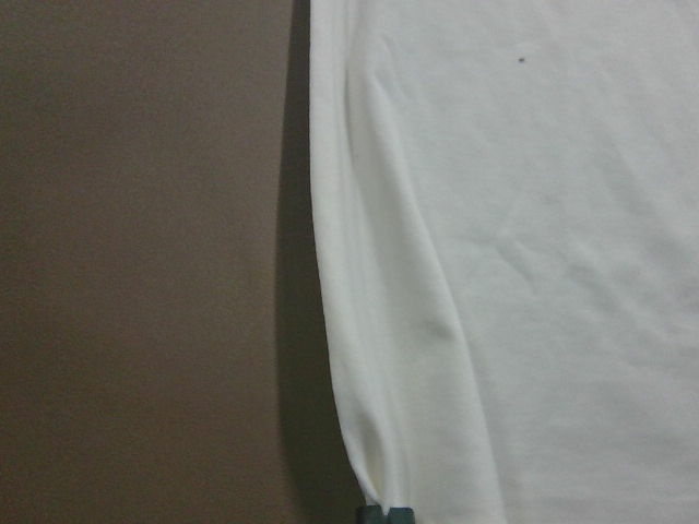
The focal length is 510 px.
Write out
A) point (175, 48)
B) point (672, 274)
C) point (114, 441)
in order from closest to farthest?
point (114, 441), point (175, 48), point (672, 274)

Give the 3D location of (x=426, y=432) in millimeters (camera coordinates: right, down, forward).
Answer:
(25, 55, 165)

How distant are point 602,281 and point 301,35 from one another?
15.1 centimetres

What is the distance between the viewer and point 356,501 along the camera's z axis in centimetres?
17.4

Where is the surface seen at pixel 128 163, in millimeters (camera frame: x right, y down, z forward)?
(-76, -35, 174)

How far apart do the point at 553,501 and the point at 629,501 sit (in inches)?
1.27

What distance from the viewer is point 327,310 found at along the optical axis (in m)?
0.166

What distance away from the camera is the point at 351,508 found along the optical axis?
6.81 inches

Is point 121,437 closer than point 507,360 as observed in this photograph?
Yes

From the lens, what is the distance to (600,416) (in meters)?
0.194

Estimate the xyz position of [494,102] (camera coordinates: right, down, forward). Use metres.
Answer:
(0.058, -0.065, 0.204)

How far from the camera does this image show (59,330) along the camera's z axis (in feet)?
0.535

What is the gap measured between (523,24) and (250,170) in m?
0.130

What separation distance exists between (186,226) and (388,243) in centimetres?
7.1

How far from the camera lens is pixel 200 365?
0.170 meters

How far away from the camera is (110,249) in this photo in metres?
0.169

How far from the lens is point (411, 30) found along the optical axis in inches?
7.91

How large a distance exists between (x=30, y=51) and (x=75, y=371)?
0.110 meters

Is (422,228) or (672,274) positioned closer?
(422,228)

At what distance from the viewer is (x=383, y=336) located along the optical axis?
17.3 centimetres

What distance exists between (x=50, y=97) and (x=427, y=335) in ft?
0.499

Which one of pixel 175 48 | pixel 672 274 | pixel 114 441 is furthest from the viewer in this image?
pixel 672 274

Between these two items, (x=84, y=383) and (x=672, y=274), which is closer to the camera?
(x=84, y=383)
